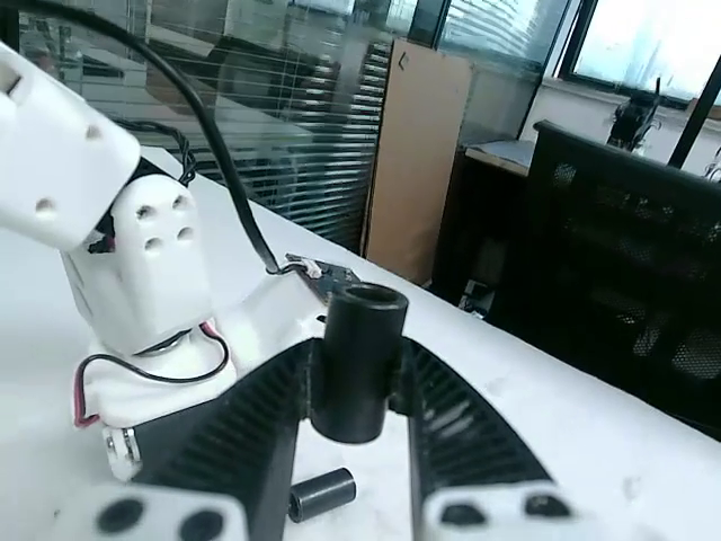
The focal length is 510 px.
[request] Which would the camera see as farther away: the black sleeve seen at column 361, row 321 or the point at column 462, row 460?
[reply] the black sleeve seen at column 361, row 321
[request] Identify the one closer to the camera: the point at column 635, row 357 or the point at column 121, row 293.
[reply] the point at column 121, row 293
[request] Report the depth value at the point at column 666, row 406. Round it.
[reply] approx. 22 inches
